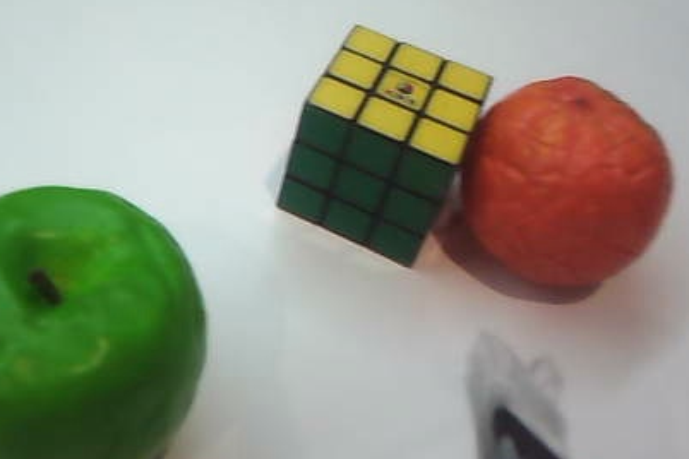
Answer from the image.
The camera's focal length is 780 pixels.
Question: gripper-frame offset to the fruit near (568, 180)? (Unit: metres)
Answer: right by 0.118 m; down by 0.064 m; forward by 0.152 m

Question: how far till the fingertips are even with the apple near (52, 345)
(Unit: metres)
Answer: about 0.066 m

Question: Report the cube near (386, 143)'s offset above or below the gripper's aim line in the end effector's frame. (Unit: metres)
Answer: down by 0.057 m

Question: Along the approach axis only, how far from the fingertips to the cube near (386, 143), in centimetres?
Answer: about 16.4 cm

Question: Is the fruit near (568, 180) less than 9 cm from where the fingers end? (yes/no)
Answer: no

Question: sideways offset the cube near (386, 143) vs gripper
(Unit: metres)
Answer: right by 0.060 m

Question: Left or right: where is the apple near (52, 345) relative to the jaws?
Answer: left

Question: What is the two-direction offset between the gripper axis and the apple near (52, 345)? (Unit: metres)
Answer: left by 0.033 m; down by 0.053 m

